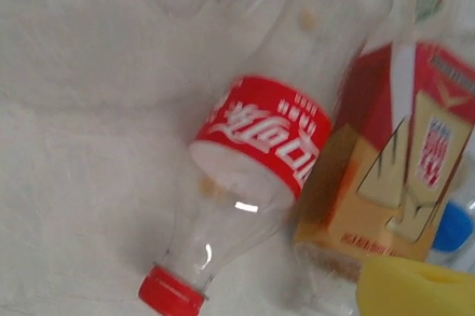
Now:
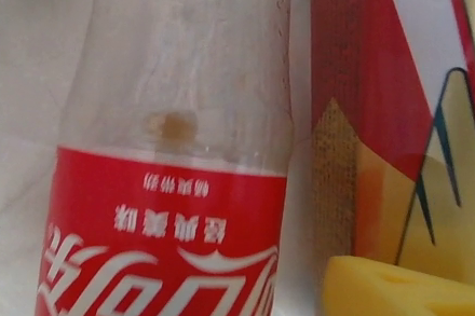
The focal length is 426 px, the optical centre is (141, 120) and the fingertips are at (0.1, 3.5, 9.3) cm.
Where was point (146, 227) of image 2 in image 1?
[290, 112]
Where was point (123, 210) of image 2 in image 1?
[283, 103]
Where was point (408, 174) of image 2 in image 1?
[377, 149]
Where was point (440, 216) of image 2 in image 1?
[385, 166]
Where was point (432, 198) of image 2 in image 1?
[383, 160]
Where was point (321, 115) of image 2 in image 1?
[339, 128]
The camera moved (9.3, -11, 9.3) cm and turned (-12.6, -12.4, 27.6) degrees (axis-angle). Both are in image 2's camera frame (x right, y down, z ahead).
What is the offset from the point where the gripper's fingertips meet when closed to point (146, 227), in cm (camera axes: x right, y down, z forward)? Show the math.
Same point in image 1: (290, 112)
Lens distortion: small
Without the rotation = (290, 112) rotated by (12.6, 12.4, -27.6) degrees = (362, -91)
Shift in y = -91 - 227 = -318 px
Pixels from centre = -91 - 120 = -211 px
Depth = (focal length * move down - pixels from centre * move ahead) / shift = (426 * (-11) - (-211) * 9.3) / (-318) = (-4686 - (-1962.3)) / (-318) = -2723.7 / (-318) = 8.6 cm
Right of the camera = (x - centre x) * depth / focal length = (146 - 141) * 8.6 / 426 = 0.1 cm
Down from the camera = (y - centre y) * depth / focal length = (227 - 120) * 8.6 / 426 = 2.2 cm
From the fingertips = (right, down, depth) - fingertips = (0.1, 2.2, 8.6) - (0.1, 3.5, 9.3) = (0.0, -1.3, -0.7) cm
Between the fingers? maybe
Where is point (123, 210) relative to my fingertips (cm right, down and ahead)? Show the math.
Same point in image 1: (283, 103)
Lens distortion: small
Without the rotation = (283, 103) rotated by (12.6, 12.4, -27.6) degrees = (350, -96)
Shift in y = -96 - 210 = -306 px
Pixels from centre = -96 - 120 = -216 px
Depth = (focal length * move down - pixels from centre * move ahead) / shift = (426 * (-11) - (-216) * 9.3) / (-306) = (-4686 - (-2008.8)) / (-306) = -2677.2 / (-306) = 8.7 cm
Right of the camera = (x - centre x) * depth / focal length = (123 - 141) * 8.7 / 426 = -0.4 cm
Down from the camera = (y - centre y) * depth / focal length = (210 - 120) * 8.7 / 426 = 1.8 cm
From the fingertips = (right, down, depth) - fingertips = (-0.4, 1.8, 8.7) - (0.1, 3.5, 9.3) = (-0.5, -1.7, -0.6) cm
Between the fingers? maybe
